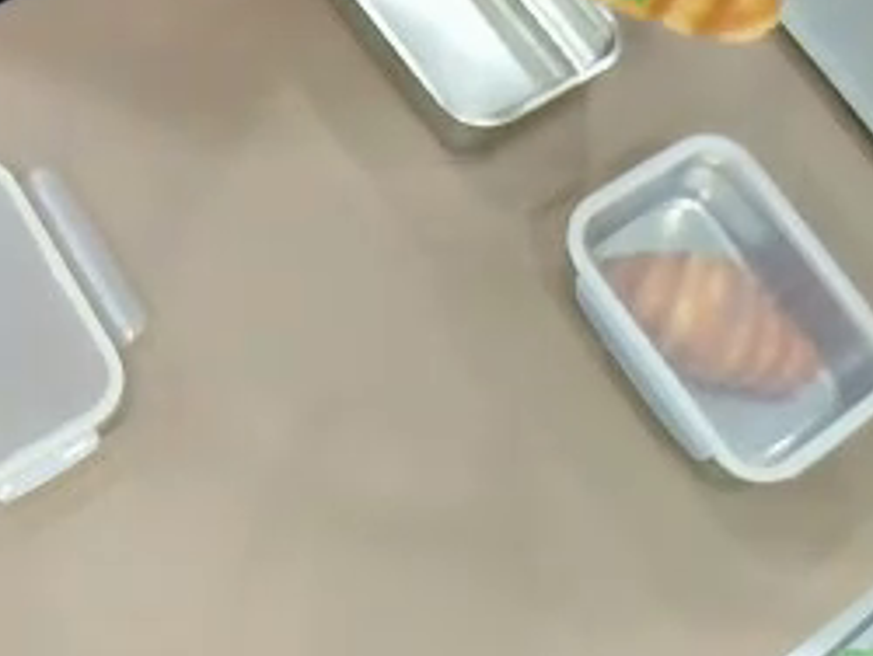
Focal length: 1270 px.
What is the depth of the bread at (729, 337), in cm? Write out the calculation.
True size ≈ 12.0 cm
Opposite edges: (647, 256), (788, 396)
Size in pixels = √((788 - 647)² + (396 - 256)²) = 199 px
Distance from the camera = focal length · true size / size in pixels = 1270 · 12.0 / 199 = 76.6 cm
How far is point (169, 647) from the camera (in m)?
0.644
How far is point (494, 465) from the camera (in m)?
0.703
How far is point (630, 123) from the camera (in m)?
0.790
